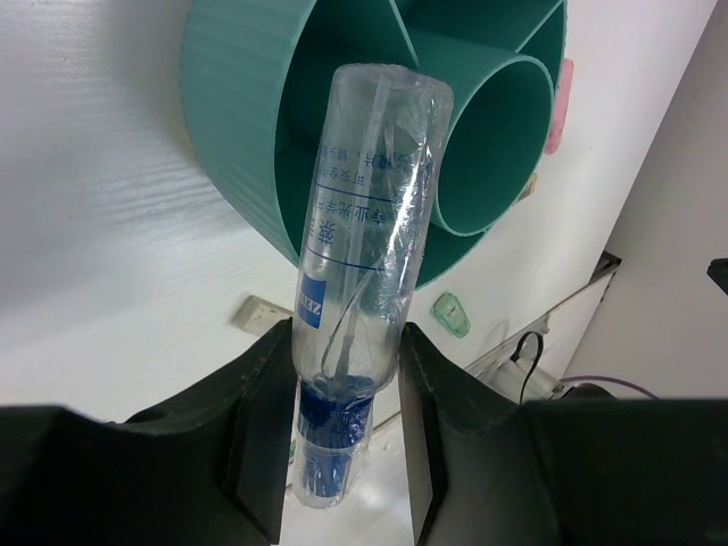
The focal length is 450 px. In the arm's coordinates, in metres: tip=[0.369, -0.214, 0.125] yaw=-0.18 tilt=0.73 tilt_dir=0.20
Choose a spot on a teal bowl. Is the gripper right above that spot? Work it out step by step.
Teal bowl: pixel (229, 138)
Where the gripper would land: (203, 208)
Error right in the picture ≈ -0.010 m, after correcting for the viewing angle (in raw pixels, the point is right of the landing spot)
Error up in the picture ≈ 0.055 m
Picture right, in the arm's axes = (cos(yaw), sin(yaw)) = (cos(-0.18), sin(-0.18)) = (0.984, -0.179)
Picture up, in the arm's axes = (-sin(yaw), cos(yaw)) = (0.179, 0.984)
Move = error right * picture right + error up * picture up = -0.010 * (0.984, -0.179) + 0.055 * (0.179, 0.984) = (0.000, 0.056) m
Goal = tip + move = (0.369, -0.214) + (0.000, 0.056) = (0.369, -0.158) m
Distance to move = sqrt(0.000^2 + 0.056^2) = 0.056 m
Lined up (within 0.02 m)? 0.056 >= 0.02, so no
